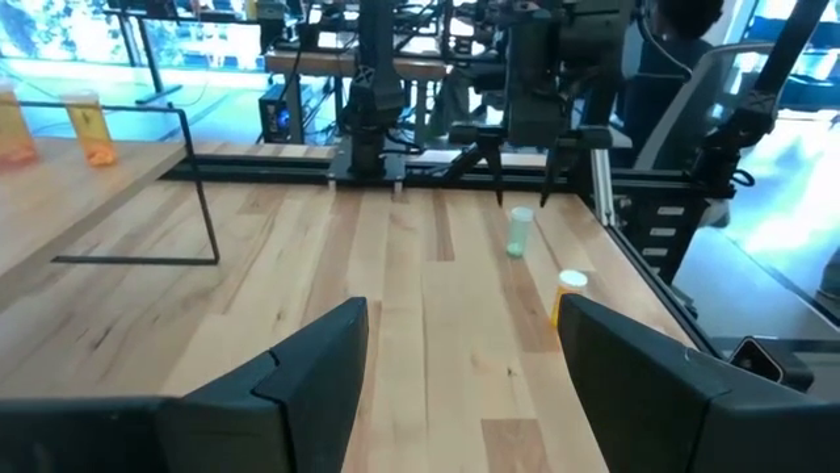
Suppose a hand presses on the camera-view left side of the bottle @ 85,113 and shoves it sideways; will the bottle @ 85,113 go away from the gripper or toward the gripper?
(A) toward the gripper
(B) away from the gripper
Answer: (A)
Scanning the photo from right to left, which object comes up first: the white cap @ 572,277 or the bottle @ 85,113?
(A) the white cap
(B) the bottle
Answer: (A)
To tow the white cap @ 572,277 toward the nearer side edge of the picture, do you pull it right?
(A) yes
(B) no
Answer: (A)
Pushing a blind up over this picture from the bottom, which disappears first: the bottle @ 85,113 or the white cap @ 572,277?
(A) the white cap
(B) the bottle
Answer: (A)
